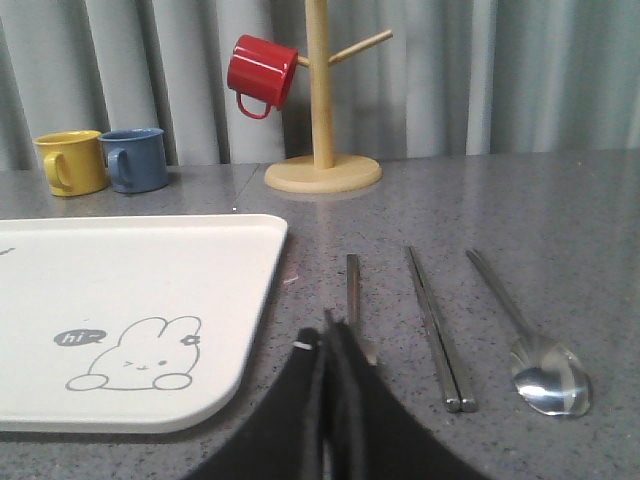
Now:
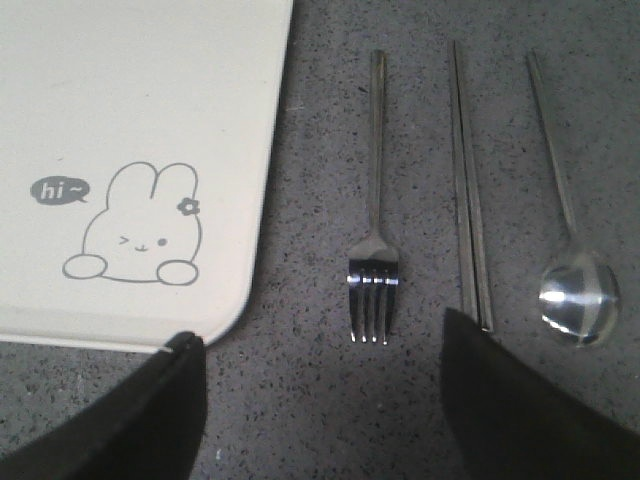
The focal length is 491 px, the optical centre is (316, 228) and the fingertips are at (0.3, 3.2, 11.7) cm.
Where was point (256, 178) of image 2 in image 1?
[250, 320]
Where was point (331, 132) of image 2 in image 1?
[316, 295]
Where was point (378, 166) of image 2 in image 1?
[356, 309]
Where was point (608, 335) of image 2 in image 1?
[588, 406]
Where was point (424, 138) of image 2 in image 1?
[393, 294]
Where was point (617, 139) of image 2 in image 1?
[552, 288]
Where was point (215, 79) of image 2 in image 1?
[223, 272]
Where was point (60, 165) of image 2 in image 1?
[84, 323]
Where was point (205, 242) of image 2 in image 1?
[201, 360]
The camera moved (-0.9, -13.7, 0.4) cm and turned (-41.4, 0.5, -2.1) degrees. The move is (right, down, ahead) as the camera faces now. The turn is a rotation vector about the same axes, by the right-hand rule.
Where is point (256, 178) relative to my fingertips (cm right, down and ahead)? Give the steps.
In image 1: (250, 320)
Lens distortion: small
With the camera's turn undone = (250, 320) rotated by (41.4, -0.5, 2.1) degrees = (239, -68)
Shift in y = -68 - 178 = -246 px
Pixels from centre = -68 - 228 = -296 px
Depth = (focal length * move down - pixels from centre * move ahead) / shift = (491 * (-13.7) - (-296) * 0.4) / (-246) = (-6726.7 - (-118.4)) / (-246) = -6608.3 / (-246) = 26.9 cm
Right of the camera = (x - centre x) * depth / focal length = (256 - 316) * 26.9 / 491 = -3.3 cm
Down from the camera = (y - centre y) * depth / focal length = (178 - 228) * 26.9 / 491 = -2.7 cm
From the fingertips = (right, down, depth) - fingertips = (-3.3, -2.7, 26.9) - (0.3, 3.2, 11.7) = (-3.6, -5.9, 15.2) cm
Between the fingers? no
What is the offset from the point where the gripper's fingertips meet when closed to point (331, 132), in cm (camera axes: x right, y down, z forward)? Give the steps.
In image 1: (316, 295)
Lens distortion: small
With the camera's turn undone = (316, 295) rotated by (41.4, -0.5, 2.1) degrees = (316, -99)
Shift in y = -99 - 132 = -231 px
Pixels from centre = -99 - 228 = -327 px
Depth = (focal length * move down - pixels from centre * move ahead) / shift = (491 * (-13.7) - (-327) * 0.4) / (-231) = (-6726.7 - (-130.8)) / (-231) = -6595.9 / (-231) = 28.6 cm
Right of the camera = (x - centre x) * depth / focal length = (331 - 316) * 28.6 / 491 = 0.9 cm
Down from the camera = (y - centre y) * depth / focal length = (132 - 228) * 28.6 / 491 = -5.6 cm
From the fingertips = (right, down, depth) - fingertips = (0.9, -5.6, 28.6) - (0.3, 3.2, 11.7) = (0.6, -8.8, 16.9) cm
Between the fingers? no
